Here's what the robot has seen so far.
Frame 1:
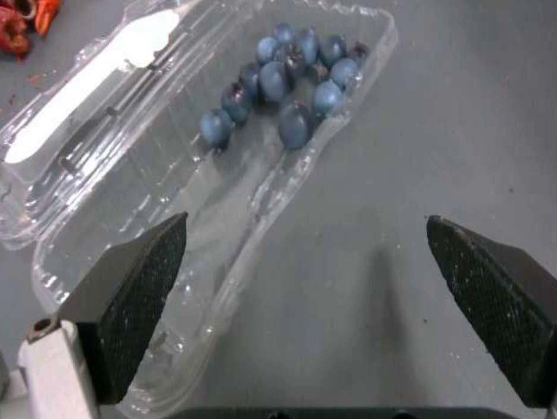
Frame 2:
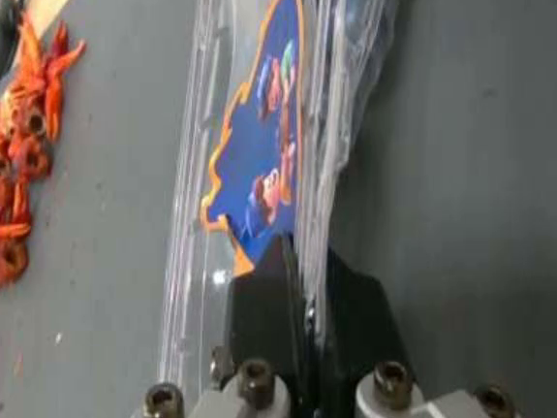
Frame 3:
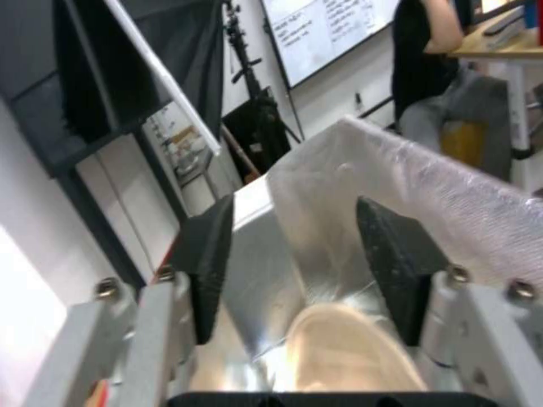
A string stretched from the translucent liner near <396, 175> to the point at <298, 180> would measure thirteen centimetres.
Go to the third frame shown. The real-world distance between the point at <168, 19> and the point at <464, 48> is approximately one hundred twenty-four centimetres.
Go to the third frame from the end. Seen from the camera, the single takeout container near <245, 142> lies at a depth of nineteen centimetres.
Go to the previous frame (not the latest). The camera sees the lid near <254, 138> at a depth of fifteen centimetres.
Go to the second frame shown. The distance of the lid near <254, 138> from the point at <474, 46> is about seven centimetres.
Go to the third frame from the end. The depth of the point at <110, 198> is eighteen centimetres.
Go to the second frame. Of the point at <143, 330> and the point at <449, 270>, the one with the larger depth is the point at <143, 330>.
